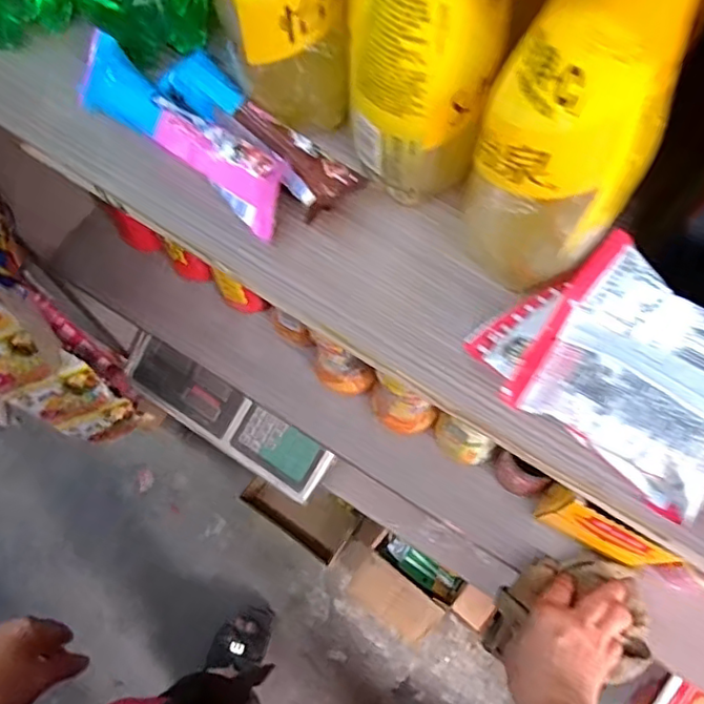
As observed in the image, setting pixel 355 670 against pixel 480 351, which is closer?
pixel 480 351

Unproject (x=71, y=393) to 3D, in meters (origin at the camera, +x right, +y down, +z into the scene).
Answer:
(-0.311, 0.048, 0.730)

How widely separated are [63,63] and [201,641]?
1166 mm

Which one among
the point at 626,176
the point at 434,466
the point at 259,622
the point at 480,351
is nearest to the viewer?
the point at 626,176

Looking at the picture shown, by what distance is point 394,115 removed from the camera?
10.72 inches

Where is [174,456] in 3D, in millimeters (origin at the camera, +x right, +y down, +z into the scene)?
(-351, 211, 1290)

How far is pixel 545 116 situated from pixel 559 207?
0.057 metres

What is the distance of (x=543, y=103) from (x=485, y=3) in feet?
0.158

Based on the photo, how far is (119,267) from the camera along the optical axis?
29.03 inches

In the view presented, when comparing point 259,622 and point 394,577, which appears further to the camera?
point 259,622

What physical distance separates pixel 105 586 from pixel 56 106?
3.676 feet

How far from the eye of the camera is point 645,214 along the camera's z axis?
30.6 cm

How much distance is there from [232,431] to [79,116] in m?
0.571

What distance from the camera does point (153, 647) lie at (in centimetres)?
126.7

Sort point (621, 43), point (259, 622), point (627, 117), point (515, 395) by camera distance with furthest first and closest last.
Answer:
point (259, 622) → point (515, 395) → point (627, 117) → point (621, 43)

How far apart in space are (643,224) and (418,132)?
121 mm

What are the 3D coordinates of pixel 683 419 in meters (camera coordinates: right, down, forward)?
(0.139, 0.029, 0.259)

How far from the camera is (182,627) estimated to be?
1277 millimetres

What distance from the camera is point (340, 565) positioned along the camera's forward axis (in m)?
1.197

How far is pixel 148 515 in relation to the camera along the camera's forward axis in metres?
1.292

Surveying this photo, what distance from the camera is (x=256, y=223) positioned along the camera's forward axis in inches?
12.74

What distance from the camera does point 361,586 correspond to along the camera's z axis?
109.9cm

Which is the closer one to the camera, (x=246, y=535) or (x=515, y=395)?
(x=515, y=395)
